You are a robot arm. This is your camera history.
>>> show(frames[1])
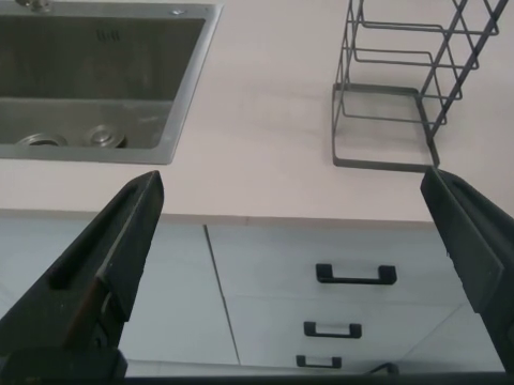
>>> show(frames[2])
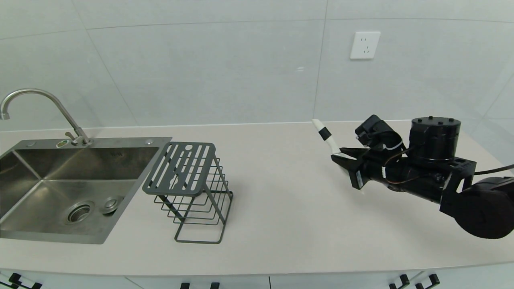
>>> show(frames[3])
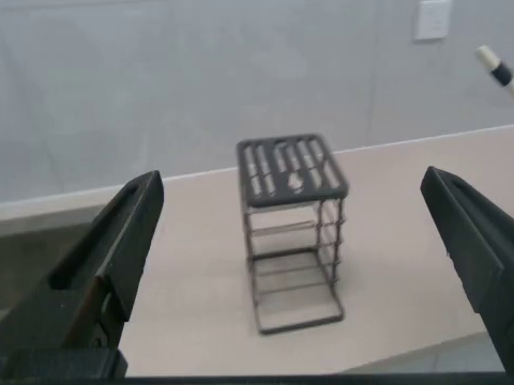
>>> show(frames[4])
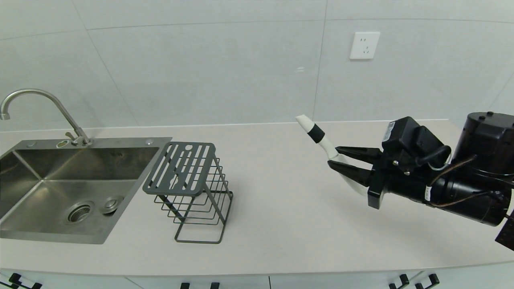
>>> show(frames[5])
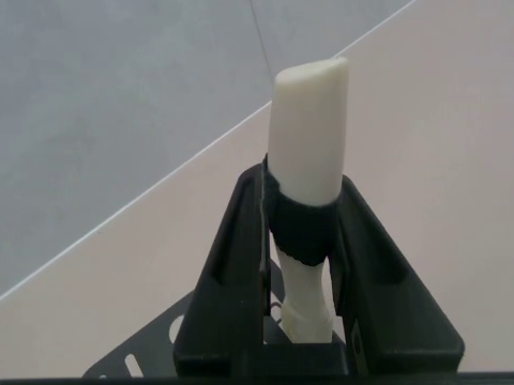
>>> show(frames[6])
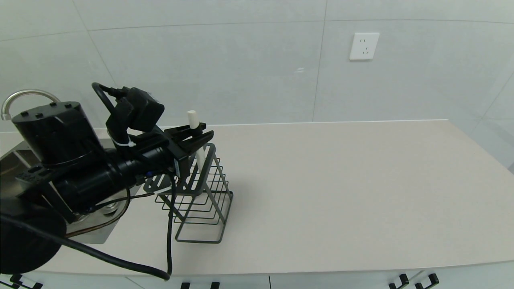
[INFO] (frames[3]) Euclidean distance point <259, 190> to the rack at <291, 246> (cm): 27.0
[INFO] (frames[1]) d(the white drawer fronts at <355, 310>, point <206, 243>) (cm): 29.0
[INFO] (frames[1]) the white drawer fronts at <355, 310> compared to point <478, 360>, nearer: white drawer fronts at <355, 310>
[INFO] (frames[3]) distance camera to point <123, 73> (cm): 75.3
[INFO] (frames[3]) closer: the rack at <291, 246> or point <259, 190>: point <259, 190>
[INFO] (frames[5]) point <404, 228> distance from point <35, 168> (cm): 51.6
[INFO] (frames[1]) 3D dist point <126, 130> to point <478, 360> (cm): 92.0
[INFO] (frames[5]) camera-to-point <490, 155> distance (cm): 50.5
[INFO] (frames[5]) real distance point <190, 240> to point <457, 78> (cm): 50.6
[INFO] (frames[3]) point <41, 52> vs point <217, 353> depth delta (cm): 26.7
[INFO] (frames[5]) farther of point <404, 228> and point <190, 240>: point <190, 240>
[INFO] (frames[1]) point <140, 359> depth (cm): 86.9
